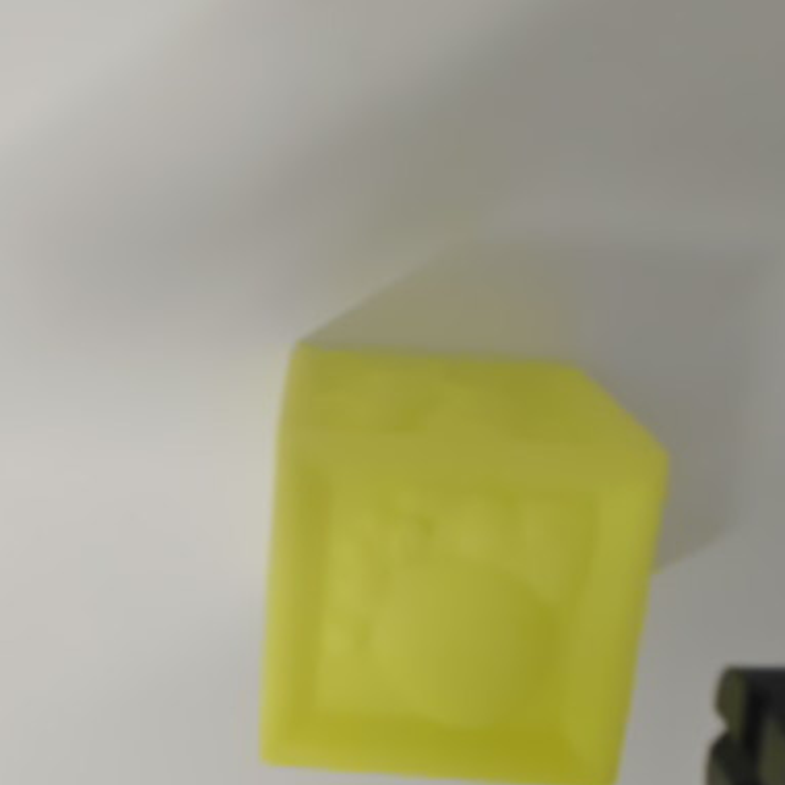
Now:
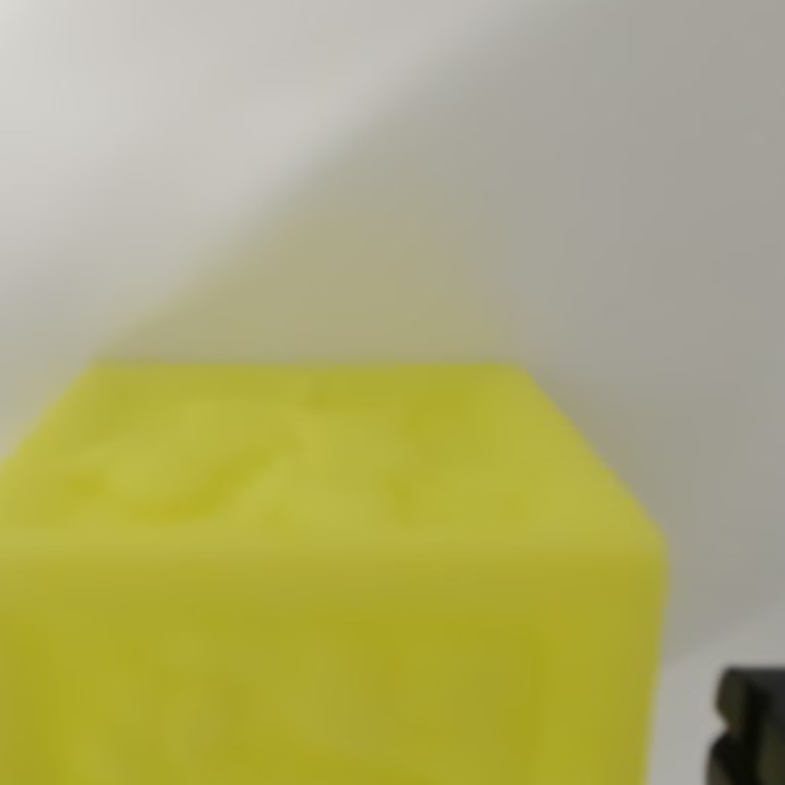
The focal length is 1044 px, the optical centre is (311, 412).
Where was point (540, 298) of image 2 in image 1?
[589, 320]
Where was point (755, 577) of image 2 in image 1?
[714, 512]
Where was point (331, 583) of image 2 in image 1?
[489, 463]
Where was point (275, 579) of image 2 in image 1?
[460, 459]
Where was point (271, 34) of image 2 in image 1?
[435, 145]
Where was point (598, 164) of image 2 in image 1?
[632, 238]
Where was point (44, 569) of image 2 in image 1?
[341, 445]
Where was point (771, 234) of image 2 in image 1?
[738, 289]
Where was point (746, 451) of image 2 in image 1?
[714, 428]
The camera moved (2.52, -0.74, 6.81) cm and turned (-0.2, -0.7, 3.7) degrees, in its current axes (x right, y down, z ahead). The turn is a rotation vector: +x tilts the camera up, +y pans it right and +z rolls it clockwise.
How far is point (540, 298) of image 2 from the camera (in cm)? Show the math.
In image 1: (589, 320)
Lens distortion: small
Corrected for the turn = (589, 320) rotated by (0.2, 0.7, -3.7) degrees = (596, 298)
Shift in x = 596 − 540 = 56 px
Pixels from centre = 596 − 311 = 285 px
Depth = (focal length × move right − pixels from centre × move ahead) ÷ shift = (1044 × 2.52 − 285 × 6.81) ÷ 56 = (2630.88 − 1940.85) ÷ 56 = 690.03 ÷ 56 = 12.3 cm
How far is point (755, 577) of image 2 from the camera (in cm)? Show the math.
In image 1: (714, 512)
Lens distortion: small
Corrected for the turn = (714, 512) rotated by (0.2, 0.7, -3.7) degrees = (734, 482)
Shift in y = 482 − 577 = -95 px
Pixels from centre = 482 − 412 = 70 px
Depth = (focal length × move down − pixels from centre × move ahead) ÷ shift = (1044 × (-0.74) − 70 × 6.81) ÷ (-95) = (-772.56 − 476.7) ÷ (-95) = -1249.26 ÷ (-95) = 13.2 cm
